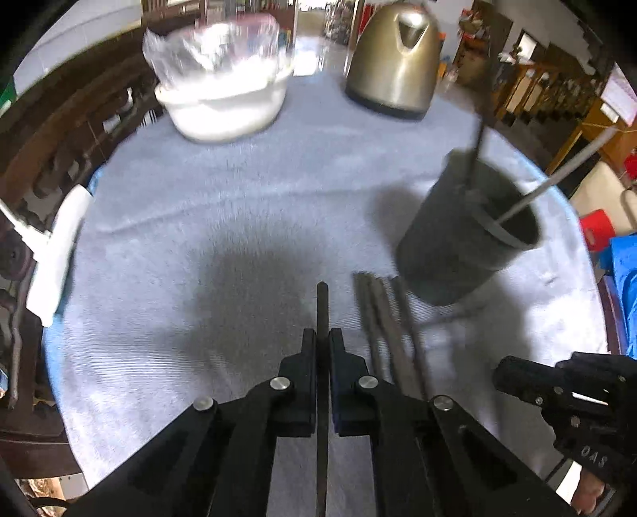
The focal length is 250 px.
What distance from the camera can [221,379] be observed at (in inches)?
5.61

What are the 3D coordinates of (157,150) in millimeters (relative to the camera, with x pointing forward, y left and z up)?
(243, 214, 163)

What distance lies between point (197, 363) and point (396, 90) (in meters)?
0.42

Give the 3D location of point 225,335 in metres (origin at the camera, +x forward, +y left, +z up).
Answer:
(0.157, 0.064, -0.043)

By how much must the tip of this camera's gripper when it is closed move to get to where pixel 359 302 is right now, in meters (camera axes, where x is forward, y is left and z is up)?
(0.047, -0.031, 0.013)

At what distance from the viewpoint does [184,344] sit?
149mm

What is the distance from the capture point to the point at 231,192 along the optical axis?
8.50 inches

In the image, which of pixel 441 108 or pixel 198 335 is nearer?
pixel 198 335

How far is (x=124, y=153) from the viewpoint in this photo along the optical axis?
239mm

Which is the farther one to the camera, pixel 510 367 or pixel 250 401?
pixel 510 367

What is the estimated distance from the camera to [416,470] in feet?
0.14

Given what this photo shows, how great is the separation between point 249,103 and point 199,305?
216 mm

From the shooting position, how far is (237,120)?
0.23 m

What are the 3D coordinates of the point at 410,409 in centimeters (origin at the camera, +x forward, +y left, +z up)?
(6.8, -3.1, -4.6)

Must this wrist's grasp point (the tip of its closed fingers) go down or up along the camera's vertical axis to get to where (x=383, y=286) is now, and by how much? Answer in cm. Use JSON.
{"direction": "up", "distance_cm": 2.4}

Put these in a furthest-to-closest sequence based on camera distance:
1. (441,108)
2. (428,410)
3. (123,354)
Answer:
(441,108), (123,354), (428,410)

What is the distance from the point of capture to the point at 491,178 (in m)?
0.13

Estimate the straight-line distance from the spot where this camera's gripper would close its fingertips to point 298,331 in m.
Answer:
0.04

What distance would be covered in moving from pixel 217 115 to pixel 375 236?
21.3 centimetres

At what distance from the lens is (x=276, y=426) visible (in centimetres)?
6.7

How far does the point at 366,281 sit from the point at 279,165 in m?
0.15

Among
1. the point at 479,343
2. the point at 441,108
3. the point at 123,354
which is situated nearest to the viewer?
the point at 123,354

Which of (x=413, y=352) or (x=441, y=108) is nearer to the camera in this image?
(x=413, y=352)

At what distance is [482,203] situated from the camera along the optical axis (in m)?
0.14

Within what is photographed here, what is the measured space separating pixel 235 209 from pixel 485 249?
0.20 m

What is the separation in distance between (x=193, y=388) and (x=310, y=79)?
53.7 cm

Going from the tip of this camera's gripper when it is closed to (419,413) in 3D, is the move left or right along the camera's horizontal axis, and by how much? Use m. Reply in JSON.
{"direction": "right", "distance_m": 0.034}
